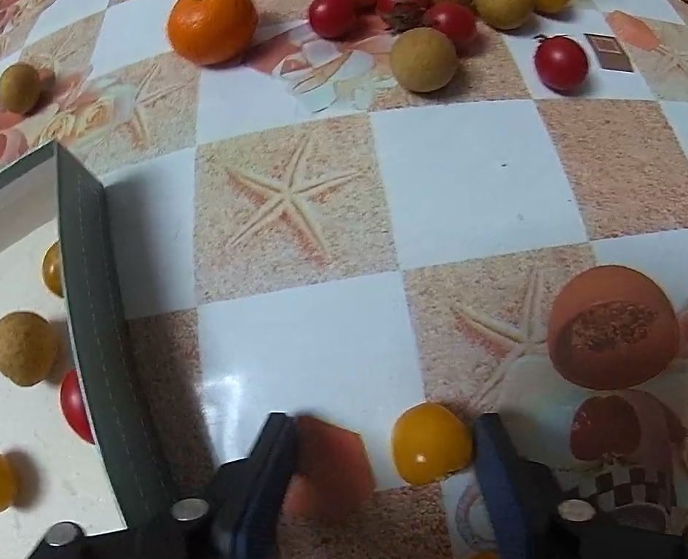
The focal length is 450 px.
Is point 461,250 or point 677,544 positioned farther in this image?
point 461,250

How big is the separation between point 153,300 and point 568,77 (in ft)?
0.569

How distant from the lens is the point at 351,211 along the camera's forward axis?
147 millimetres

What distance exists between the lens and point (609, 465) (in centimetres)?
11.3

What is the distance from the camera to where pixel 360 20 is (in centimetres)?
17.9

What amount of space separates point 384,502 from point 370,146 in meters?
0.117

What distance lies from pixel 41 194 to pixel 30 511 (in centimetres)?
11.7

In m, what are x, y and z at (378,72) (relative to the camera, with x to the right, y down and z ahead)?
(0.012, -0.083, 0.166)

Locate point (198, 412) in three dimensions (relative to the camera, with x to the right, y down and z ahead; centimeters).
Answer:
(-4.6, 4.0, 13.0)

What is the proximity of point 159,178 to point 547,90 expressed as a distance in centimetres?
15.7

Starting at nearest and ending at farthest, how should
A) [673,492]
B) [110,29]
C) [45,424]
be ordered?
1. [673,492]
2. [45,424]
3. [110,29]

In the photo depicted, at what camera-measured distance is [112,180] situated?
16.1cm

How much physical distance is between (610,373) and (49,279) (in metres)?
0.187

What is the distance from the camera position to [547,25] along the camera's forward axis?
0.568 feet

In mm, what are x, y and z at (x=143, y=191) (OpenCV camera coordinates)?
(-77, -34, 157)

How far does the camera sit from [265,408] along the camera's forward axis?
129mm

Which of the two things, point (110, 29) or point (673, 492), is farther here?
point (110, 29)

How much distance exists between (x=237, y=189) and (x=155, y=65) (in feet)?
0.295

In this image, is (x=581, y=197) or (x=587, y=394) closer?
(x=587, y=394)

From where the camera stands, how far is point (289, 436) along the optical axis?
0.114m

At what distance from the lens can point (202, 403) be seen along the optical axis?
13.1 cm

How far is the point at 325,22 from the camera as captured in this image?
164 millimetres

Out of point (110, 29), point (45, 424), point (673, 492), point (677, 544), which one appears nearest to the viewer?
point (677, 544)
